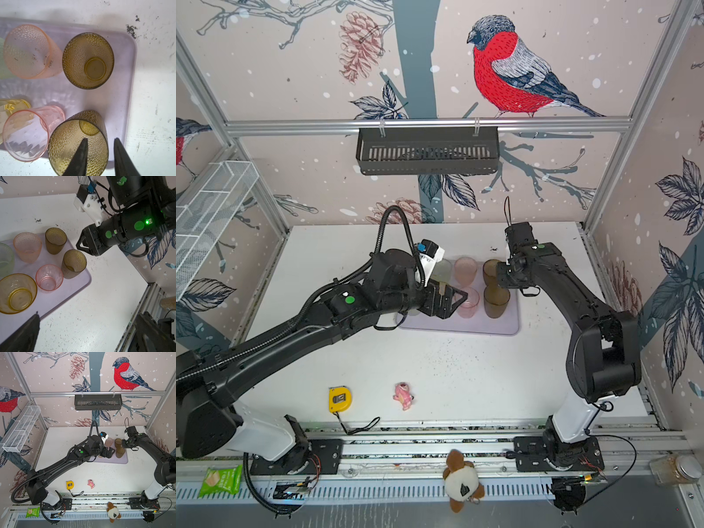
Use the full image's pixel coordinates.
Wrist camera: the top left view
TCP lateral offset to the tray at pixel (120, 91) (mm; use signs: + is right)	44
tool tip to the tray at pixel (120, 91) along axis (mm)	122
